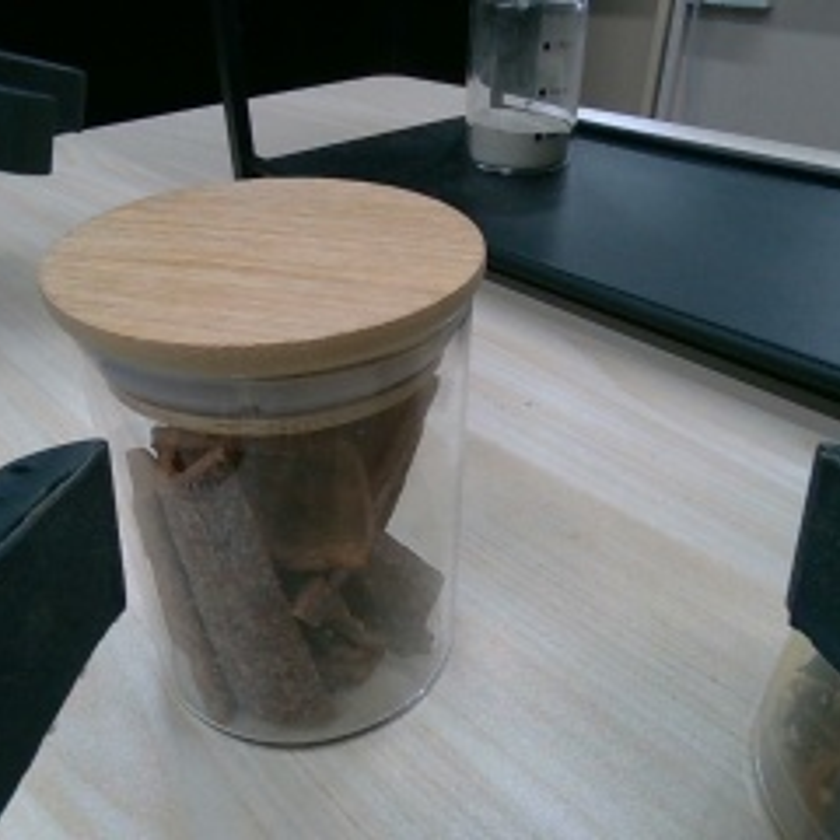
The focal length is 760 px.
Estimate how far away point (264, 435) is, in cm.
10.4
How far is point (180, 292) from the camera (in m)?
0.106
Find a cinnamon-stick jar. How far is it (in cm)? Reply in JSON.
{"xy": [257, 302], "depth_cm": 10.3}
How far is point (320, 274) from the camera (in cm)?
11.0
